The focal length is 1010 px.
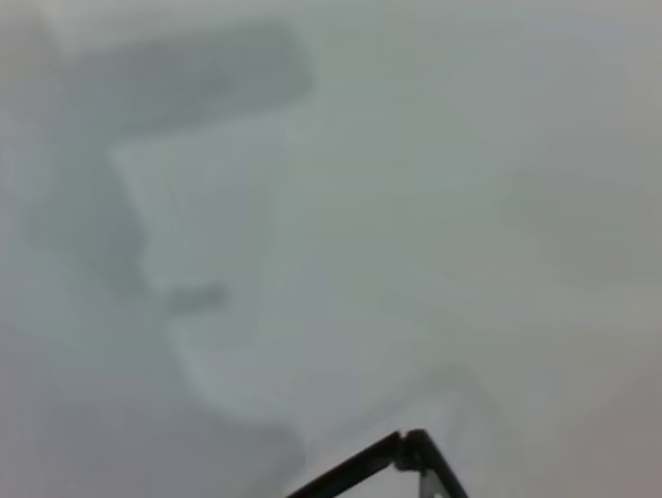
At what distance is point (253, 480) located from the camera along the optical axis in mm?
263

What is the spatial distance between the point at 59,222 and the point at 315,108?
0.092 meters

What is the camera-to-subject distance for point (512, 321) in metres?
0.294

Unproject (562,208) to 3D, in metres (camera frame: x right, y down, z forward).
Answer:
(0.072, -0.013, 0.319)

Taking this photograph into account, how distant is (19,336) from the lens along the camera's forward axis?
286 millimetres

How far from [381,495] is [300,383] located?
1.50 inches

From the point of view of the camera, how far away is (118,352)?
28.4 centimetres

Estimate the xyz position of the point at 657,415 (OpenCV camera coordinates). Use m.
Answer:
(0.089, 0.045, 0.279)

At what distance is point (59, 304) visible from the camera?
0.960 ft

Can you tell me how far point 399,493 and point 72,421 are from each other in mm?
89

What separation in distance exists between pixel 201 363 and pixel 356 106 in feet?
0.356

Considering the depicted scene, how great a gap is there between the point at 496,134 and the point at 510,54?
3.9 cm

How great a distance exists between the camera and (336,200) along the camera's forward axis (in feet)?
1.041

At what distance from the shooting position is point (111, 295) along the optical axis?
29.5 centimetres

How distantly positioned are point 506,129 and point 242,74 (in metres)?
0.092

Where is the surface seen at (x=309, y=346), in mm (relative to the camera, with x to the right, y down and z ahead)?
(-6, 27, 287)

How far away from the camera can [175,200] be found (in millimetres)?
315

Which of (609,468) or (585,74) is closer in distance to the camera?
(609,468)

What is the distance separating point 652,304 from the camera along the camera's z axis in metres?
0.299
